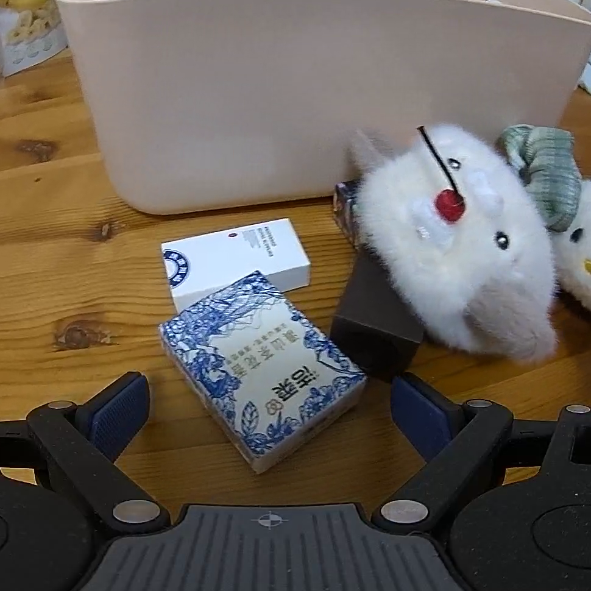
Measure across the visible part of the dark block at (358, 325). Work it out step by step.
True size ≈ 2.9 cm
Edge pixels: (333, 342), (399, 298)
Apparent size = √((399 − 333)² + (342 − 298)²) = 79 px
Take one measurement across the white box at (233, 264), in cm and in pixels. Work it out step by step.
True size ≈ 6.0 cm
Edge pixels: (166, 278), (304, 250)
Apparent size = √((304 − 166)² + (278 − 250)²) = 141 px
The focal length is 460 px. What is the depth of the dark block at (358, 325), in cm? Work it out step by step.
Distance from the camera = focal length × true size / apparent size = 460 × 2.9 / 79 = 16.9 cm
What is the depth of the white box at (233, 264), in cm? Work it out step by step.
Distance from the camera = focal length × true size / apparent size = 460 × 6.0 / 141 = 19.6 cm
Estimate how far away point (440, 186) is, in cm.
14.4
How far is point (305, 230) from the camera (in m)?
0.229
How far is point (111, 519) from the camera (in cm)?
5.9
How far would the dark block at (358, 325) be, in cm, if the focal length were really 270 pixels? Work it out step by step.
Distance from the camera = focal length × true size / apparent size = 270 × 2.9 / 79 = 9.9 cm
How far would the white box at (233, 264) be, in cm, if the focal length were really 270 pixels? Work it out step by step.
Distance from the camera = focal length × true size / apparent size = 270 × 6.0 / 141 = 11.5 cm
